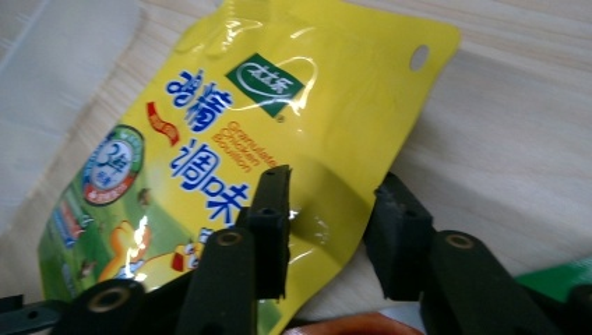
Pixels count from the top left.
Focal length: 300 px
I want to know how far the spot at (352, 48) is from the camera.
about 10.1 centimeters
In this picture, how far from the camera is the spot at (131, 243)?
about 12.7 centimeters
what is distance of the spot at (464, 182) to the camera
about 10.3 centimeters
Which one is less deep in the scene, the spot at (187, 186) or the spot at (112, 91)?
the spot at (187, 186)
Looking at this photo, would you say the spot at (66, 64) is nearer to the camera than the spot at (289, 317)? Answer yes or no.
no
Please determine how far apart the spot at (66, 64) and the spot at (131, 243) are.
about 12.8 centimeters
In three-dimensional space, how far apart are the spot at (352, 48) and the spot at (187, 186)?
about 8.3 centimeters
